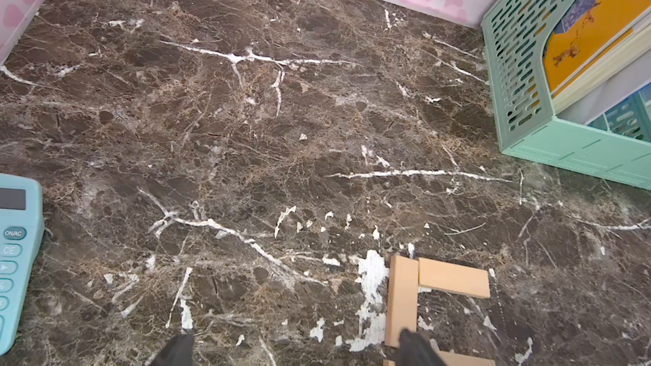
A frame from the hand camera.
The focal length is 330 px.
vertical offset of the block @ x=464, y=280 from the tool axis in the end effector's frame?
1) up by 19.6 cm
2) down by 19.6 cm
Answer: 2)
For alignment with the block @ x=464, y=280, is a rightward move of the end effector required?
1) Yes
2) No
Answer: 1)
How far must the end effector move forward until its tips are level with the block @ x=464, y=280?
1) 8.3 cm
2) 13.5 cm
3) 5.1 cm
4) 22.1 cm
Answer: 4)
